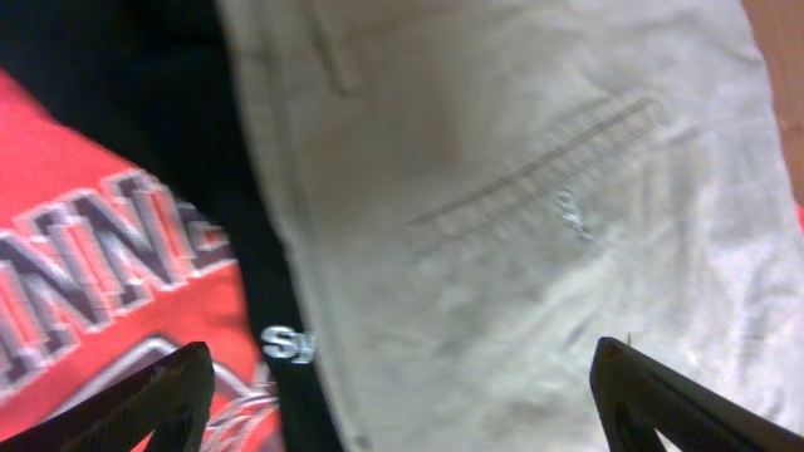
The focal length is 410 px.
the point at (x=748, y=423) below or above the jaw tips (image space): below
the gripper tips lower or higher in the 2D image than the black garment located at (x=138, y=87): lower
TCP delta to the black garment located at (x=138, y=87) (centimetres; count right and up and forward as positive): (-8.3, 5.7, 6.4)
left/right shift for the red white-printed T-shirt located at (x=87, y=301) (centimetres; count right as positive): -10.5
